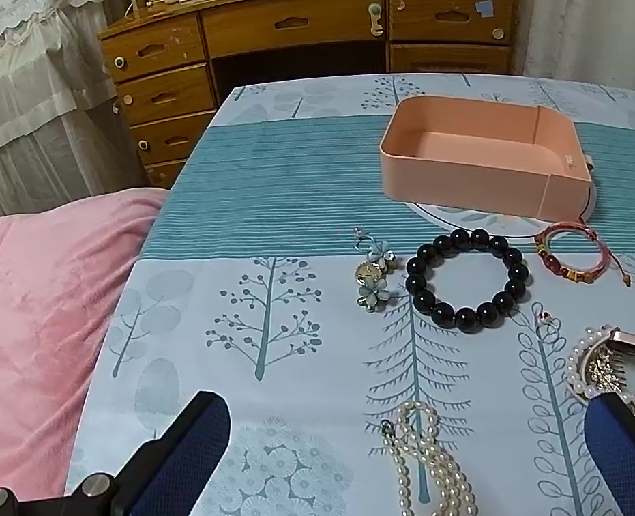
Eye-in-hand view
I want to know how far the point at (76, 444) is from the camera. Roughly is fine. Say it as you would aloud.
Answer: twenty-five centimetres
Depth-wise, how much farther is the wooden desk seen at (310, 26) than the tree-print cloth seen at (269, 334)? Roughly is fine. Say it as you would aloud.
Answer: seventy centimetres
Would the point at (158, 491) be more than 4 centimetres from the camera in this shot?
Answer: yes
